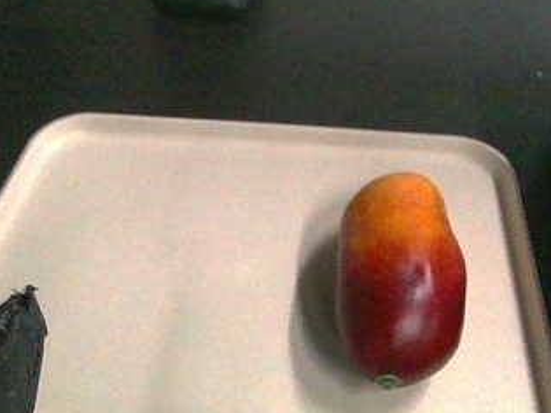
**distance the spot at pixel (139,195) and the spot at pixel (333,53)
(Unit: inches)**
Taking depth into account, the spot at pixel (139,195) and the spot at pixel (333,53) are 7.8 in apart.

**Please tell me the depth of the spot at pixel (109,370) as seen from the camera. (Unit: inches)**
The spot at pixel (109,370) sits 13.4 in from the camera.

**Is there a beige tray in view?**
Yes.

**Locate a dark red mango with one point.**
(401,279)

